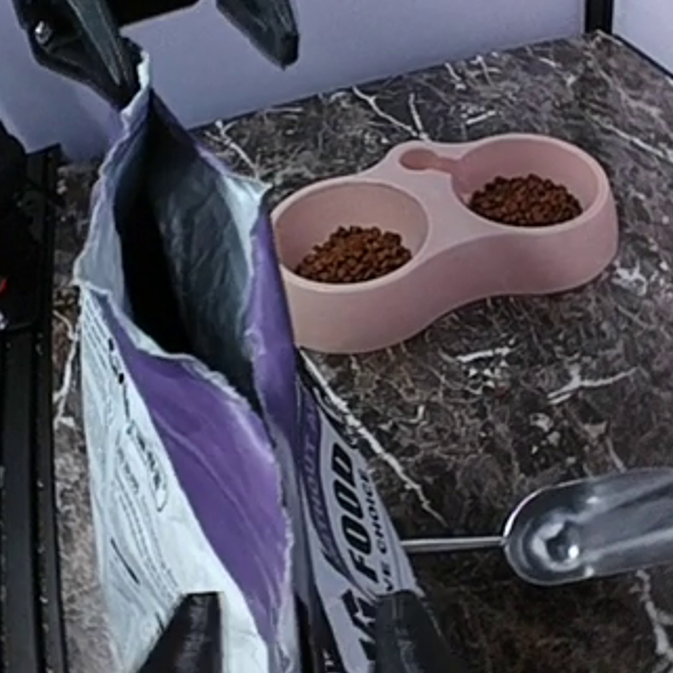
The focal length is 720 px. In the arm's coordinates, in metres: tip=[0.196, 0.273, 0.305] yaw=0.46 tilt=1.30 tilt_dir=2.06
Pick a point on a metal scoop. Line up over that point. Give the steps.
Metal scoop: pixel (636, 518)
Spot straight below the gripper: below the picture
Gap right in the picture ≈ 0.150 m
Gap up in the picture ≈ 0.125 m
Picture right, in the arm's axes = (cos(yaw), sin(yaw)) = (cos(0.46), sin(0.46)) = (0.896, 0.444)
Picture up, in the arm's axes = (-sin(yaw), cos(yaw)) = (-0.444, 0.896)
Move = gap right · picture right + gap up · picture up = 0.150 · (0.896, 0.444) + 0.125 · (-0.444, 0.896) = (0.079, 0.179) m
Goal = tip + move = (0.196, 0.273) + (0.079, 0.179) = (0.275, 0.452) m
Length of the move = √(0.079² + 0.179²) = 0.196 m
Lined up already (within 0.02 m)? 0.196 ≥ 0.02, so no
